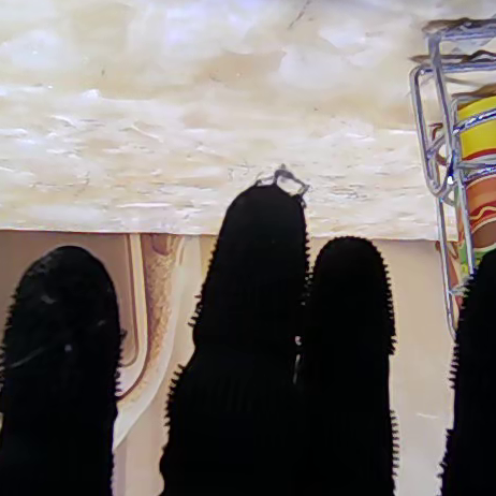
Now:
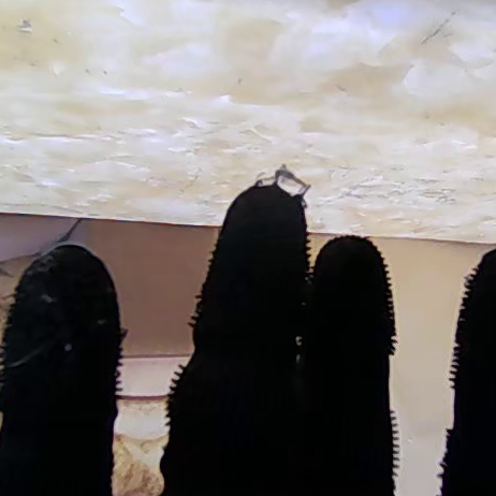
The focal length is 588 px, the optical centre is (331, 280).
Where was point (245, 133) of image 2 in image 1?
[126, 131]
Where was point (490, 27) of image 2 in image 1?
[355, 9]
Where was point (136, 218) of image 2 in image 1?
[35, 227]
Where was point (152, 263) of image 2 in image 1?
hidden
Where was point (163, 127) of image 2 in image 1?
[33, 126]
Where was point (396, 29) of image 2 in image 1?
[256, 12]
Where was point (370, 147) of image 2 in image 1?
[265, 143]
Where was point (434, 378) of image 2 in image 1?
hidden
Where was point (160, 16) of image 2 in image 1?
out of view
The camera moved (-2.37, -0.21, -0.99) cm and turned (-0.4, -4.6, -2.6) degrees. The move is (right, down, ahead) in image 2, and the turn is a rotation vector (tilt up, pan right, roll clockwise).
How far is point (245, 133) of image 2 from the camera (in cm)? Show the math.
In image 1: (126, 131)
Lens distortion: small
Without the rotation = (126, 131) rotated by (0.4, 4.6, 2.6) degrees = (184, 122)
Disparity in x = 184 - 245 = -61 px
Pixels from centre = 184 - 331 = -147 px
Depth = (focal length × move right - pixels from centre × move ahead) / disparity = (588 × (-2.37) - (-147) × (-0.99)) / (-61) = (-1393.56 - 145.53) / (-61) = -1539.09 / (-61) = 25.2 cm
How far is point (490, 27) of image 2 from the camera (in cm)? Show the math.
In image 1: (355, 9)
Lens distortion: small
Without the rotation = (355, 9) rotated by (0.4, 4.6, 2.6) degrees = (415, 4)
Disparity in x = 415 - 490 = -75 px
Pixels from centre = 415 - 331 = 84 px
Depth = (focal length × move right - pixels from centre × move ahead) / disparity = (588 × (-2.37) - 84 × (-0.99)) / (-75) = (-1393.56 - (-83.16)) / (-75) = -1310.4 / (-75) = 17.5 cm
